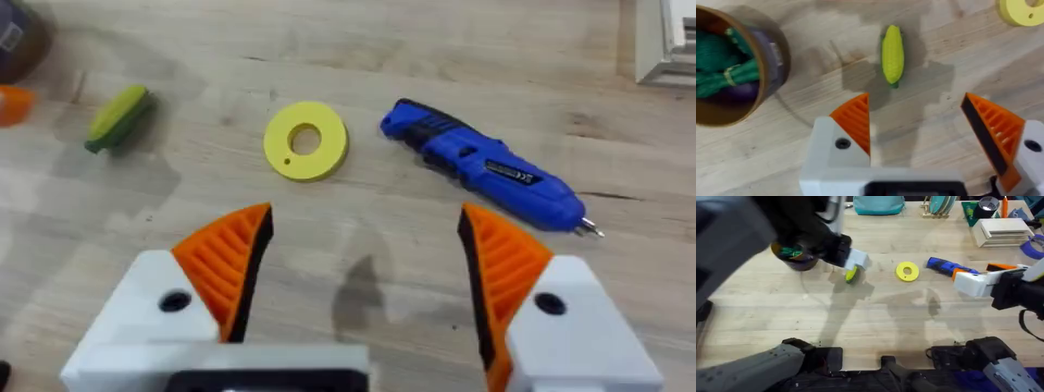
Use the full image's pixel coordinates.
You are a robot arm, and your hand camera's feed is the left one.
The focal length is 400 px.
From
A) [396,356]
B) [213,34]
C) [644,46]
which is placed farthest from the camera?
[213,34]

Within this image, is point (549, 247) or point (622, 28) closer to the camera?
point (549, 247)

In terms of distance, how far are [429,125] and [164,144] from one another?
303mm

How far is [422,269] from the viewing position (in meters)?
0.393

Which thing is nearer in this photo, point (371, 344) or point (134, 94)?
point (371, 344)

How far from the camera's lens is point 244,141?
0.451 metres

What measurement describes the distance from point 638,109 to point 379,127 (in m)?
0.271

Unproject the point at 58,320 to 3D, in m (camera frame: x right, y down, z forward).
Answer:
(-0.310, 0.138, 0.418)

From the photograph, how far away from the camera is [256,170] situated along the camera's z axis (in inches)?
17.33

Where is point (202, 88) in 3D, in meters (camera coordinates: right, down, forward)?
(-0.180, -0.121, 0.476)

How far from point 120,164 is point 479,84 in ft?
1.373

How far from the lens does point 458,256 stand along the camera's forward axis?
39.3 cm

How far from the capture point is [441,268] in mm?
392

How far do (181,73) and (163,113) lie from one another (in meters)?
0.055

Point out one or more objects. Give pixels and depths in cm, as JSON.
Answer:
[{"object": "screwdriver", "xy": [490, 169], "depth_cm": 36.9}, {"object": "disc", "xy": [306, 140], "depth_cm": 44.1}, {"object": "cob", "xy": [118, 118], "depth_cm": 44.3}]

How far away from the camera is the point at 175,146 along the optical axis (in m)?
0.459

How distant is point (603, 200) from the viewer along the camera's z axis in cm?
39.3

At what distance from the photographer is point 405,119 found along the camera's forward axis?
1.314 ft
